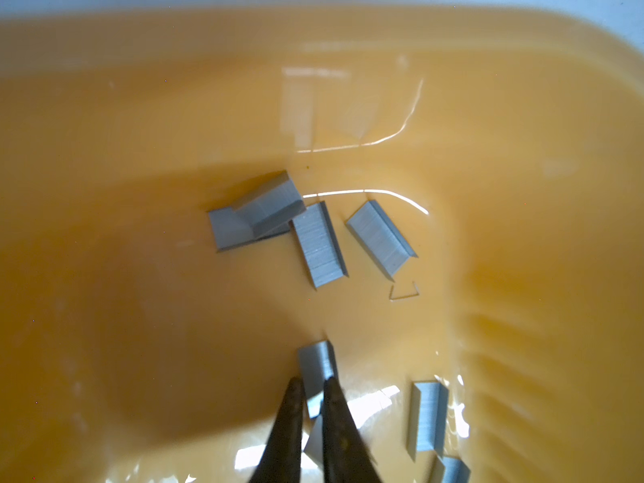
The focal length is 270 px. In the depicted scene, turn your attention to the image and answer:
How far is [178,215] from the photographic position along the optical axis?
0.273 feet

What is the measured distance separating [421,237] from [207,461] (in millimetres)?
108

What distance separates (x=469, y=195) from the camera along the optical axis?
93 mm

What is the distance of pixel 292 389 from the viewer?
3.39 inches

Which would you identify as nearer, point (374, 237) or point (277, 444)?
point (277, 444)

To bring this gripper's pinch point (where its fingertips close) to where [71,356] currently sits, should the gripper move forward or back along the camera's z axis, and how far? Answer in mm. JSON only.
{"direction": "back", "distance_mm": 17}

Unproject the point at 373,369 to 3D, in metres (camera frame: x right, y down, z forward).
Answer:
(0.020, 0.046, 0.107)

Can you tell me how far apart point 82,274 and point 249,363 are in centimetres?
5.7

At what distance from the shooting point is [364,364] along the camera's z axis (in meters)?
0.106

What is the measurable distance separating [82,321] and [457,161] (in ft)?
0.405

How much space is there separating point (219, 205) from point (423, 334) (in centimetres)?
9.0

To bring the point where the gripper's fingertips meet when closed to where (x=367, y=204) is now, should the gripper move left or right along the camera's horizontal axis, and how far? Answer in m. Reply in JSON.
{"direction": "right", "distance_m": 0.021}

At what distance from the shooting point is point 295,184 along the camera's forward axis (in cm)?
9.1

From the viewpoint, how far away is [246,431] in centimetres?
9.7

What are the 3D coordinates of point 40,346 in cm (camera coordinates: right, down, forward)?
(-7.7, 2.7, 7.2)

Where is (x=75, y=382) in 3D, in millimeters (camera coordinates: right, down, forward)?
(-74, 39, 79)

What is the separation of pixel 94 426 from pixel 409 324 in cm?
11.1

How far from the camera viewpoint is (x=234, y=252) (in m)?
0.091

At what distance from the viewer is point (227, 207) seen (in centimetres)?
8.7

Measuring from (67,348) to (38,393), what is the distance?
1.1 centimetres

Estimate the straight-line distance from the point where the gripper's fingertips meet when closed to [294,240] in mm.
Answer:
49

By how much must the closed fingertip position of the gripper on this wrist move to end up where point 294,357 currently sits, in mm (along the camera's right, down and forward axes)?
(-6, -10, 4)

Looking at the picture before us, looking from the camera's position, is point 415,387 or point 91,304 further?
point 415,387

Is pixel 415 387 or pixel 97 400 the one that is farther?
pixel 415 387

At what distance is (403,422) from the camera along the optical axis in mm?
112
